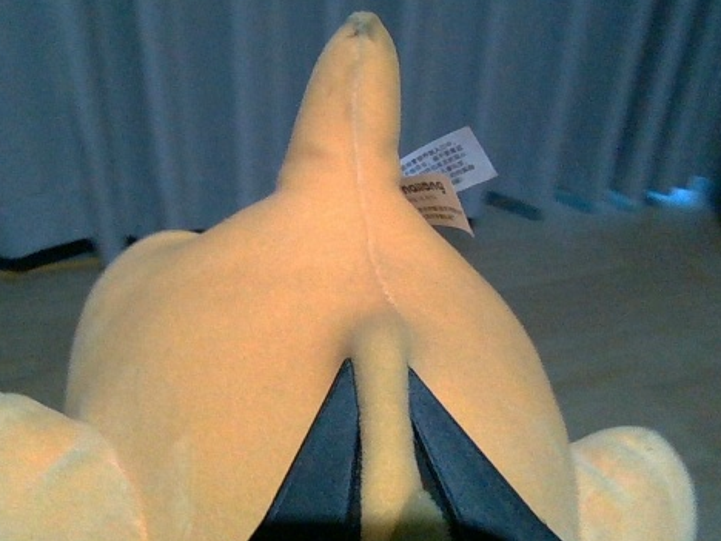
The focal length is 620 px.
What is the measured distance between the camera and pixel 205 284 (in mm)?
141

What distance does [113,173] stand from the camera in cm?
97.0

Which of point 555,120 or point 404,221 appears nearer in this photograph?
point 404,221

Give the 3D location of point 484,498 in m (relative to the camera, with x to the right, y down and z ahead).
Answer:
(0.014, 0.026, 0.071)

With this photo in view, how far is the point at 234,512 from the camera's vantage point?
0.10 meters

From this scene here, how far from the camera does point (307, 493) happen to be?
0.07 meters

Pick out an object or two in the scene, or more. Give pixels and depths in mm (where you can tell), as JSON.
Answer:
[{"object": "pale wood floor", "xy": [660, 316]}, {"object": "soft yellow-orange plush animal", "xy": [245, 333], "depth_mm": 126}, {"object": "white care label", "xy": [447, 161]}, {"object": "small tan tag", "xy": [439, 202]}]

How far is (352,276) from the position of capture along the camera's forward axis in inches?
5.33

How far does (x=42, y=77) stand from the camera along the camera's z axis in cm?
88.2

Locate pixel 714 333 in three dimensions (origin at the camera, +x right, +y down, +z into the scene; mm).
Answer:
(561, 100, 1012)

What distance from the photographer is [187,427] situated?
117mm

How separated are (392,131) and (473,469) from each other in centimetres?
11.5

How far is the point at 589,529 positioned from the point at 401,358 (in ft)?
0.30

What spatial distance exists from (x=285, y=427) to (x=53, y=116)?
38.13 inches

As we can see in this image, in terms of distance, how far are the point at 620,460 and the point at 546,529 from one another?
4.26 inches

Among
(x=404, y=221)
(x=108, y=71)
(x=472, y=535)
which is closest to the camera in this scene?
(x=472, y=535)

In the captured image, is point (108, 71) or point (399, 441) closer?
point (399, 441)

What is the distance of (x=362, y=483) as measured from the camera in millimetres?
78
